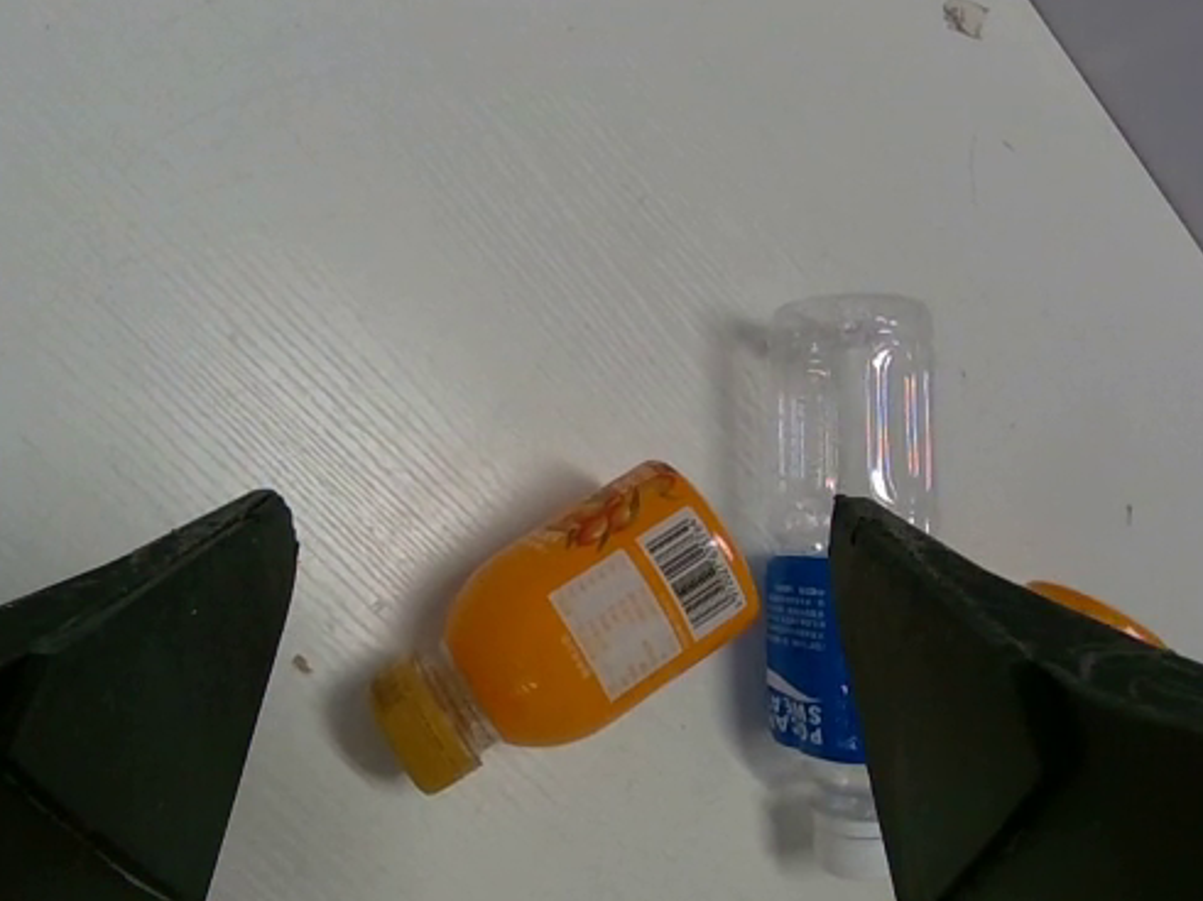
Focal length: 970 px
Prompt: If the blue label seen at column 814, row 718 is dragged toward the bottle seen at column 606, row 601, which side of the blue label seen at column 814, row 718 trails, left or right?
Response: right

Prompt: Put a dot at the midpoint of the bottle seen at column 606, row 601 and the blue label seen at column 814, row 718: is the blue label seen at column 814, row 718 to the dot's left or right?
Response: right

